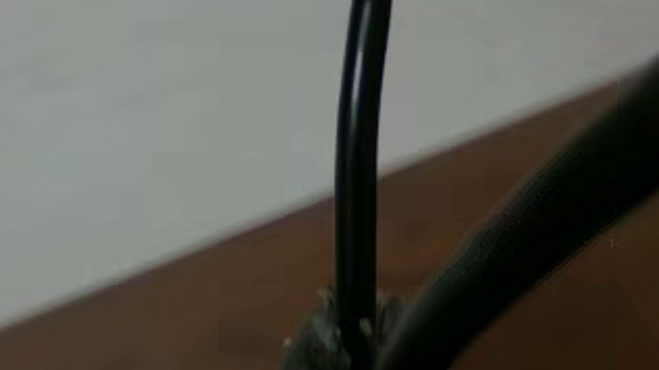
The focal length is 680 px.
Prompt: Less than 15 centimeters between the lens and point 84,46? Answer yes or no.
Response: No.

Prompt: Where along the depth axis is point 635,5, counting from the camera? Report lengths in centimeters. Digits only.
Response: 42.3

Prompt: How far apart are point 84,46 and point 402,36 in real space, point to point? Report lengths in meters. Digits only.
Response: 0.175

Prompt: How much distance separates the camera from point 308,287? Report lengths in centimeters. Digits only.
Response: 39.4

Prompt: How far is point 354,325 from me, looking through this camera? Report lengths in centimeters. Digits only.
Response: 9.0

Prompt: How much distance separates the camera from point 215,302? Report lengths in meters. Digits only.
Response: 0.404

